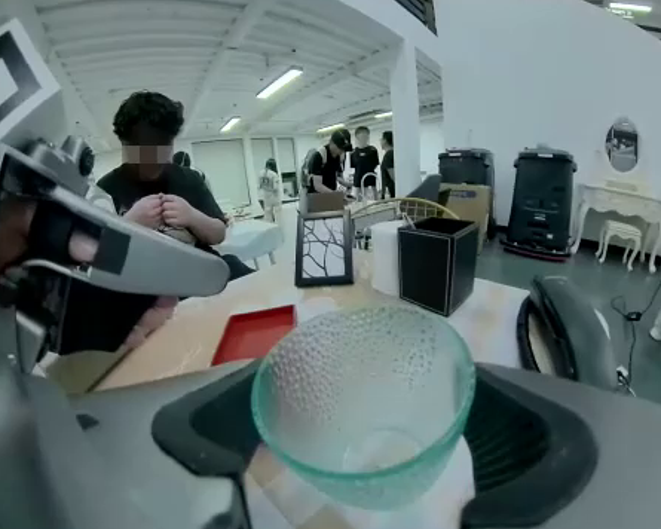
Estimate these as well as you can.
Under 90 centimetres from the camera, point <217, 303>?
Yes.
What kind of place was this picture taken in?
A large, white-walled indoor workspace
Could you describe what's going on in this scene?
A textured, greenish glass bowl sits between the dark jaws of a gripper, above a table holding a red tray, a framed branch-like pattern and a black box-shaped holder. A person in a dark shirt sits on the left with their hands together, and several other people stand further back in the bright room. Large black bins and a white vanity table with an oval mirror are along the wall on the right.
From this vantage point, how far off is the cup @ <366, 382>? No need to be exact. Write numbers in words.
Ten centimetres.
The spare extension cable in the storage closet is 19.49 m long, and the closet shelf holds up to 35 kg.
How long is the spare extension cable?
19.49 m
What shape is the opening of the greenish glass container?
Round
